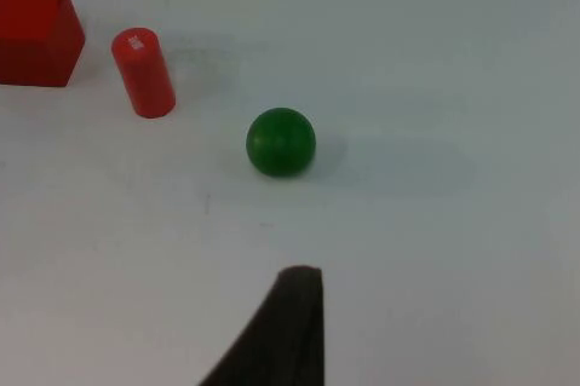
Q: Quick one: is the red cylinder at (136, 50) under 47 mm wide?
A: yep
Q: Tell me if the green ball at (281, 137) would slide into a 90 mm opening without touching the sides.
A: yep
Q: Compute the real length of the red cylinder at (136, 50). Measure in mm.
A: I'd guess 64 mm.
